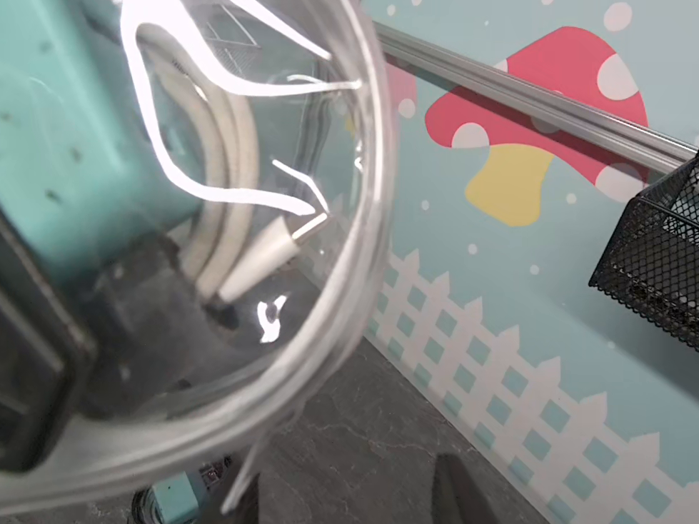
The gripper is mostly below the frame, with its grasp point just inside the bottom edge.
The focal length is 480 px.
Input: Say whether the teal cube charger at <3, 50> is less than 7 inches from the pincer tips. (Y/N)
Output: Y
